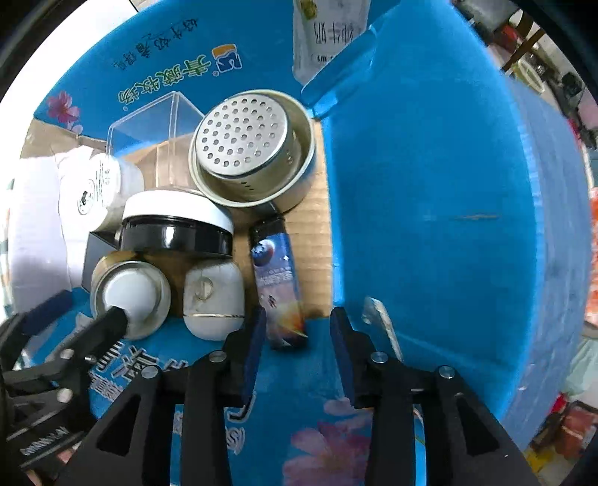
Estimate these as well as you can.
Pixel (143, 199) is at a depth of 3.6 in.
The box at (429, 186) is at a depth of 3.5 in.
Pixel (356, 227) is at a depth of 5.4 in.
